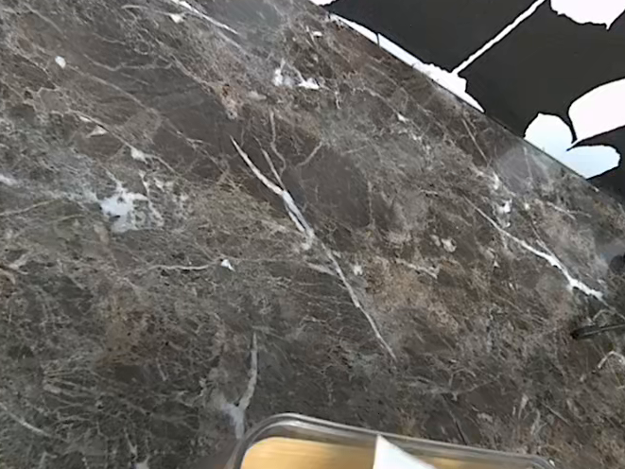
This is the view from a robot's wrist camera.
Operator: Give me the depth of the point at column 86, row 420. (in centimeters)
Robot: Looks like 28.4 cm.
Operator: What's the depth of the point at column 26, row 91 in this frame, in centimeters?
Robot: Roughly 34.4 cm from the viewpoint.
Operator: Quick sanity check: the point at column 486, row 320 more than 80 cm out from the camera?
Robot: no
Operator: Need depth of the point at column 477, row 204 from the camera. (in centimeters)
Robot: Depth: 55.7 cm.
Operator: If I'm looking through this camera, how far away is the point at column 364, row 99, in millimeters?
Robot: That's 523 mm.
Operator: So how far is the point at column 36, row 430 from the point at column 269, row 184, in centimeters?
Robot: About 20.2 cm apart.
